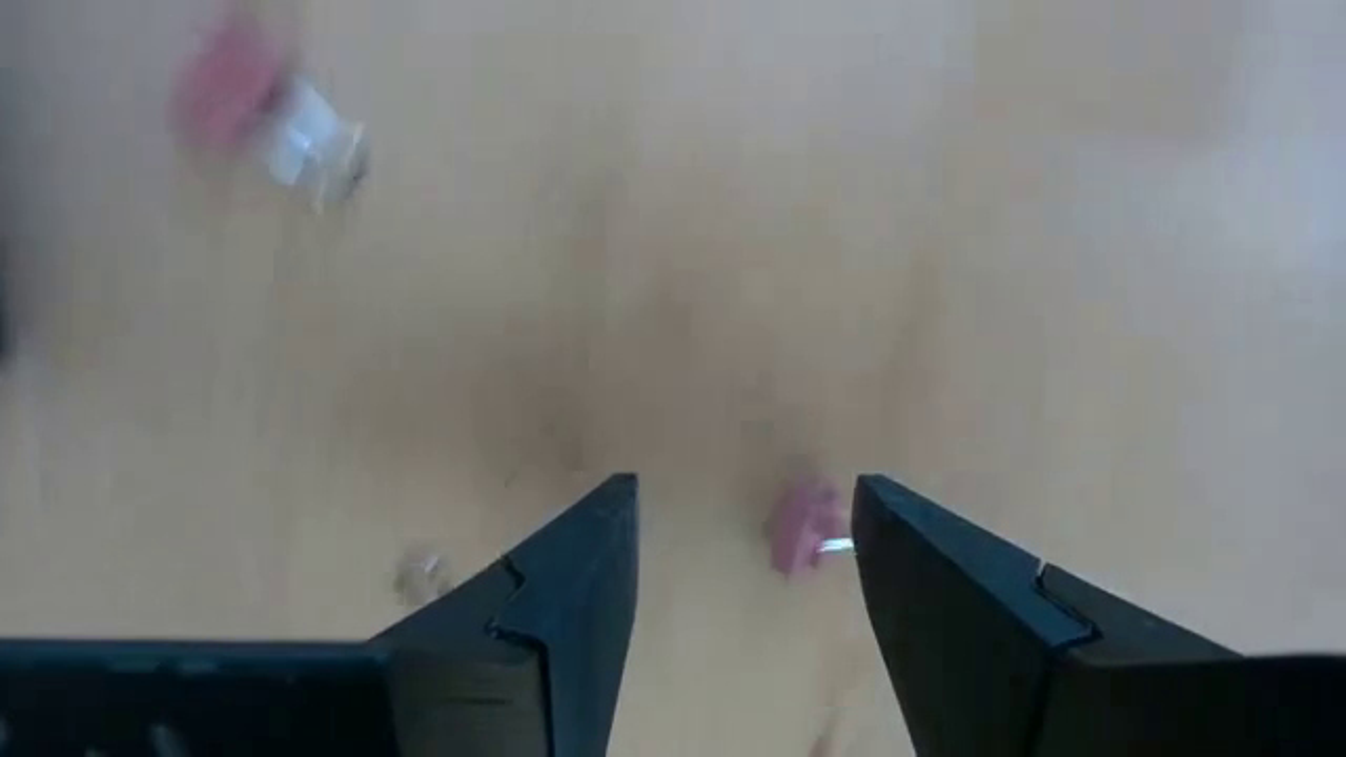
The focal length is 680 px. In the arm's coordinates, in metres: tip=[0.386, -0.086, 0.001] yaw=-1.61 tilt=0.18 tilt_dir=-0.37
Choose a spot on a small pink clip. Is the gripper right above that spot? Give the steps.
Small pink clip: pixel (802, 524)
Spot straight below the gripper: (733, 483)
Gap right in the image ~ 0.012 m
Gap up in the image ~ -0.009 m
Image right, in the arm's axes = (cos(yaw), sin(yaw)) = (cos(-1.61), sin(-1.61)) = (-0.039, -0.999)
Image up, in the arm's axes = (-sin(yaw), cos(yaw)) = (0.999, -0.039)
Move = gap right * image right + gap up * image up = 0.012 * (-0.039, -0.999) + (-0.009) * (0.999, -0.039) = (-0.009, -0.012) m
Goal = tip + move = (0.386, -0.086) + (-0.009, -0.012) = (0.377, -0.098) m
Distance to move = sqrt((-0.009)**2 + (-0.012)**2) = 0.015 m
Lined up (within 0.02 m)? 0.015 < 0.02, so yes
